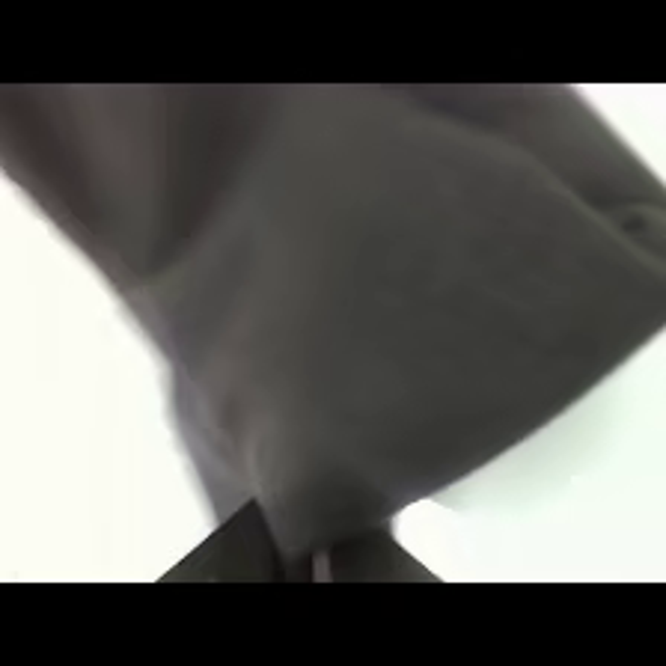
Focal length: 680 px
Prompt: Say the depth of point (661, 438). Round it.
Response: About 18 cm from the camera.

